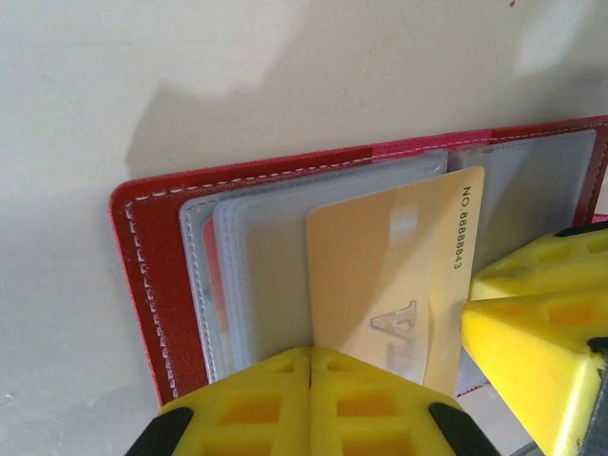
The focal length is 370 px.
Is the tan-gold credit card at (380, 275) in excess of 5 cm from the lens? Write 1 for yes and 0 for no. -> 1
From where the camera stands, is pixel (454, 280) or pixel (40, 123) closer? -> pixel (40, 123)
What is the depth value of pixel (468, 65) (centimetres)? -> 9.8
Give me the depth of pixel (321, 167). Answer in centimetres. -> 8.5
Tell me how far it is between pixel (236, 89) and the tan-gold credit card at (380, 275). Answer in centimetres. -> 5.4
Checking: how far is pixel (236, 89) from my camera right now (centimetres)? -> 7.3
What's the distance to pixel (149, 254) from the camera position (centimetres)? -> 7.1
